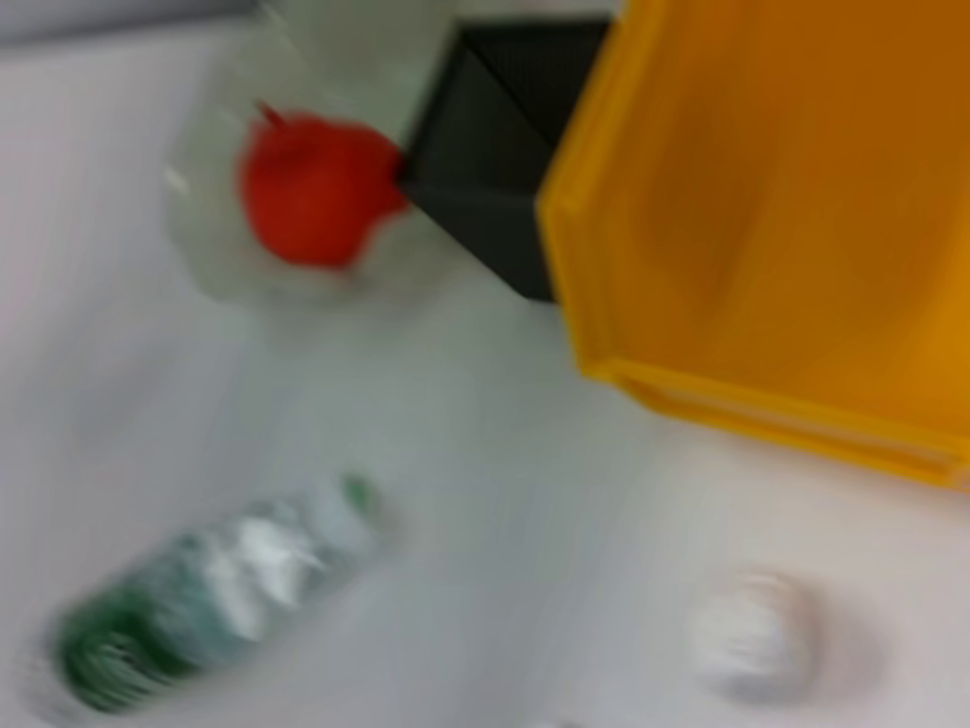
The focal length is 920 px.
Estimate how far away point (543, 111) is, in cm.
38.4
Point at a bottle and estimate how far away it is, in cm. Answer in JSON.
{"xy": [220, 590], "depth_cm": 40.4}
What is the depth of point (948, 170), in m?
0.346
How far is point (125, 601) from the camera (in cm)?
39.8
